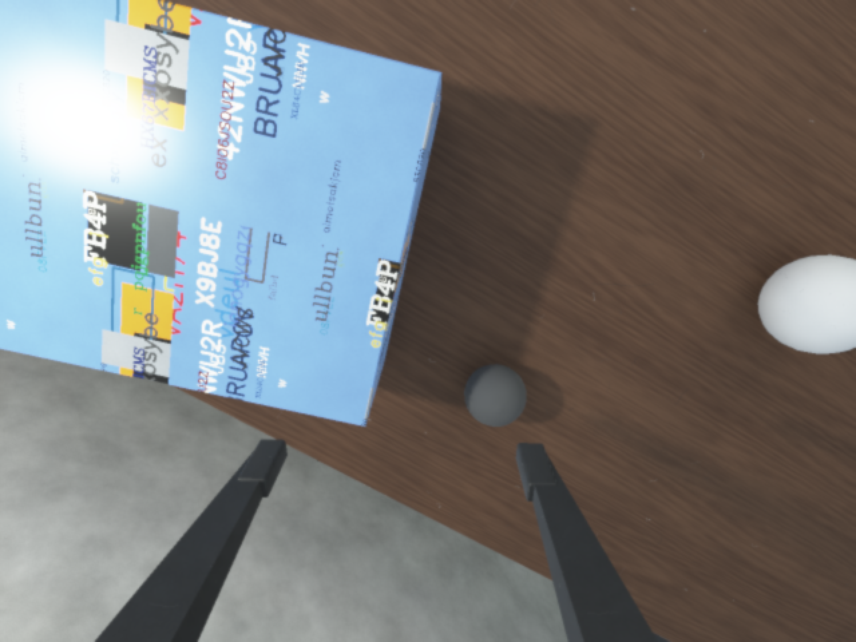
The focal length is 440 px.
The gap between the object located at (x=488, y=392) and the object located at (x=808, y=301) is 0.146 metres.
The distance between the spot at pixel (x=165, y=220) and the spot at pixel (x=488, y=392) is 0.190 metres.
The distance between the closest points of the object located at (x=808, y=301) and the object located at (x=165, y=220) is 0.211 metres.
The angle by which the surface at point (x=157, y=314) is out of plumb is 90°.
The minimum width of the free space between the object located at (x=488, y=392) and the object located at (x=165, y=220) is 0.055 metres.
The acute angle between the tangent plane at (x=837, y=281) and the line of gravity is 42°.
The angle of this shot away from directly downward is 17°.
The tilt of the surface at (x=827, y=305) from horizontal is 37°.
